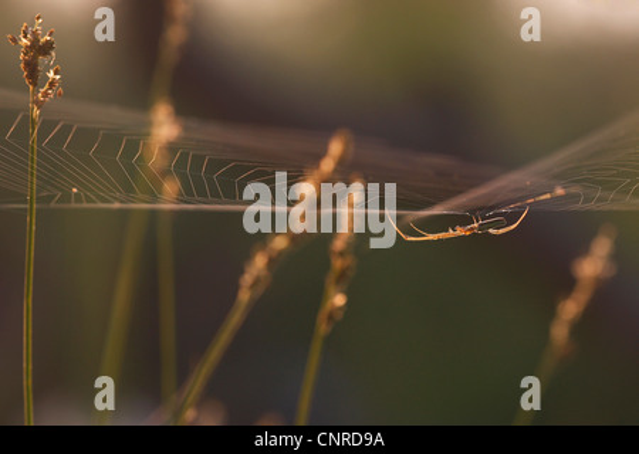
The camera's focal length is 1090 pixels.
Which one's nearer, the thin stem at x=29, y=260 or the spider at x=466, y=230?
The thin stem.

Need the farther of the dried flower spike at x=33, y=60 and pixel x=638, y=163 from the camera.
Pixel x=638, y=163.

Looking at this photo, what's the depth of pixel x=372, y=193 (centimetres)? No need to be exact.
34 centimetres.

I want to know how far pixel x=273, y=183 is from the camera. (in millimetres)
359 millimetres.

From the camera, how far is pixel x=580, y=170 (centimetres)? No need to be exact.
34 centimetres.

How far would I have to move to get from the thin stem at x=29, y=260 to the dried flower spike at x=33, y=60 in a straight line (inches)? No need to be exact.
2 inches.

